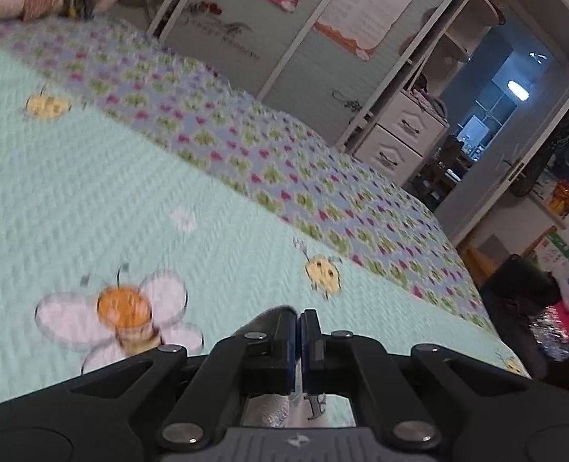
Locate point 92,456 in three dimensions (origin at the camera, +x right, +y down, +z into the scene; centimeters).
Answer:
(-3.2, 3.7, 5.1)

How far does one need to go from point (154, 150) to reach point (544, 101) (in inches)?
106.98

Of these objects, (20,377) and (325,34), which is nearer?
(20,377)

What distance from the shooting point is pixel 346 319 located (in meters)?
0.622

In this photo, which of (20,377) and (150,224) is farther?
(150,224)

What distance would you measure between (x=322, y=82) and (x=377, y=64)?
337 mm

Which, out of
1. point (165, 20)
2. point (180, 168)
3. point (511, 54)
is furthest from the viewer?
point (511, 54)

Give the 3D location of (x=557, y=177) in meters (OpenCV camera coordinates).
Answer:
(1.903, -0.369, 2.250)

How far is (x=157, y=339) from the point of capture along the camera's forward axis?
39.0cm

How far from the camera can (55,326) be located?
0.324 meters

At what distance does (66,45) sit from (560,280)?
2.290 m

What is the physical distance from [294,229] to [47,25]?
0.913 metres

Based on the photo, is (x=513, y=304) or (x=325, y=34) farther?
(x=325, y=34)

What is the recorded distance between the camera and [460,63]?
2433mm

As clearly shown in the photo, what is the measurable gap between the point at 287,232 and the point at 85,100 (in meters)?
0.483

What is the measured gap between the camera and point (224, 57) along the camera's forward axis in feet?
6.739

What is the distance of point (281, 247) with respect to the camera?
0.682 metres

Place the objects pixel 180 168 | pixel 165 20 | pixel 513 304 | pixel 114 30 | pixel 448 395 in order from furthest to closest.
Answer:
pixel 165 20 → pixel 513 304 → pixel 114 30 → pixel 180 168 → pixel 448 395

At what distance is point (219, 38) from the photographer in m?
1.996

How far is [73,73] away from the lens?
73.0cm

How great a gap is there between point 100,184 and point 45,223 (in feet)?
0.425

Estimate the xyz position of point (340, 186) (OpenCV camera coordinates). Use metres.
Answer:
(0.161, -0.128, 1.126)

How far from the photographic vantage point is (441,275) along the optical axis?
1.031 m
